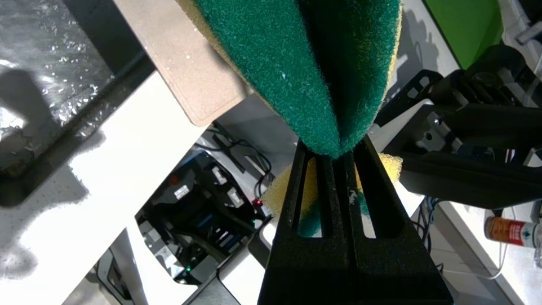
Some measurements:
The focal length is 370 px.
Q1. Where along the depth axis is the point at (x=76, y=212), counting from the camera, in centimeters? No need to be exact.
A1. 43 cm

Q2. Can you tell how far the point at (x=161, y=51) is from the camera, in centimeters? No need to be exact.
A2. 48 cm

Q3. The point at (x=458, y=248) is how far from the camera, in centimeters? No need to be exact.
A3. 93 cm

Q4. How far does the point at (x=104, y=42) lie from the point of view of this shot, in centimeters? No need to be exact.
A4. 65 cm

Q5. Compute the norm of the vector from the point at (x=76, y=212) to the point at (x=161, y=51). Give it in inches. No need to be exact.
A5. 8 in

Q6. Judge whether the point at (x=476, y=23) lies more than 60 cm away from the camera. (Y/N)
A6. Y

